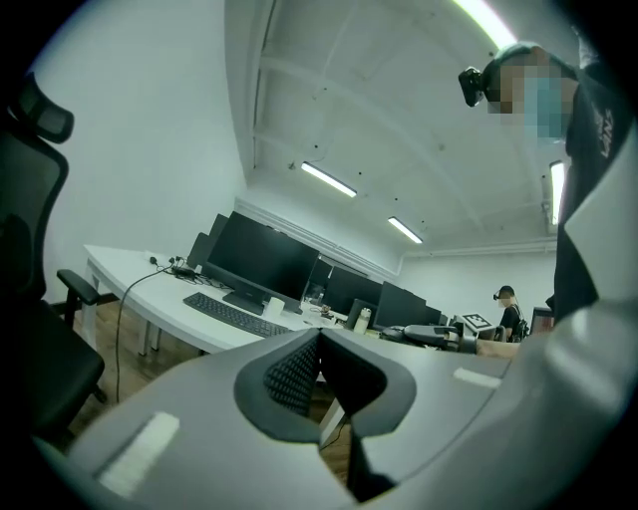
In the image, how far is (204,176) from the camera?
1662mm

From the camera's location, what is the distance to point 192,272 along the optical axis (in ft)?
2.23

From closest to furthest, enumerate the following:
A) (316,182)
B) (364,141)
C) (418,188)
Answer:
1. (364,141)
2. (418,188)
3. (316,182)

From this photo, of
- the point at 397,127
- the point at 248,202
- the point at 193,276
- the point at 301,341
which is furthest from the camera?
the point at 248,202

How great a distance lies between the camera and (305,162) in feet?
8.24

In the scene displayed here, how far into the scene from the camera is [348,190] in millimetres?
2783

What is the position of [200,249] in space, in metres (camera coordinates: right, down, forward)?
(-0.732, -0.028, 0.797)

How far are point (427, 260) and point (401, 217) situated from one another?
1.62 m

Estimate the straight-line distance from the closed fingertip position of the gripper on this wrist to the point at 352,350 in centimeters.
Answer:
3.8

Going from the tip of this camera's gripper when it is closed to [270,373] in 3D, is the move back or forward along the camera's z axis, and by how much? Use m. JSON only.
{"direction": "back", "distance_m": 0.054}

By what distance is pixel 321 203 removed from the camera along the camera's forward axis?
398.5 cm

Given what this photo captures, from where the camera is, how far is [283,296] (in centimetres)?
75.8

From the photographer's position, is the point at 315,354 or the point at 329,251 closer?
the point at 315,354

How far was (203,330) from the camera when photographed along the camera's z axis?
0.33 meters

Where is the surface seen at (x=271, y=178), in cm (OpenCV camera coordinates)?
(-124.4, -199.7, 364.4)

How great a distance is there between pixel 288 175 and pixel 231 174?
1669 mm

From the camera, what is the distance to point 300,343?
83mm

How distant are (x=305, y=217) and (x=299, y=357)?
3.86 m

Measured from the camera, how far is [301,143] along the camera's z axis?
2.73 meters

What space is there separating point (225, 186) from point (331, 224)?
2656 mm

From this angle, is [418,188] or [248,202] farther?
[248,202]

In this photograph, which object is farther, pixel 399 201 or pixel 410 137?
pixel 399 201

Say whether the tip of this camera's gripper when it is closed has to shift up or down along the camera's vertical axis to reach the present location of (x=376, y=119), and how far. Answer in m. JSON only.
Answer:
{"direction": "up", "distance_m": 2.186}

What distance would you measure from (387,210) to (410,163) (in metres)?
1.50

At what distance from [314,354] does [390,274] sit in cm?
493.6

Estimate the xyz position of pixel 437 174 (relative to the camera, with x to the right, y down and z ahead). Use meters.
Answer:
(2.206, -1.481, 2.185)

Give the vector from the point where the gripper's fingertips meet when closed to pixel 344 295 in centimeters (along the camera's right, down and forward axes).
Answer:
(22.5, 32.3, 121.6)
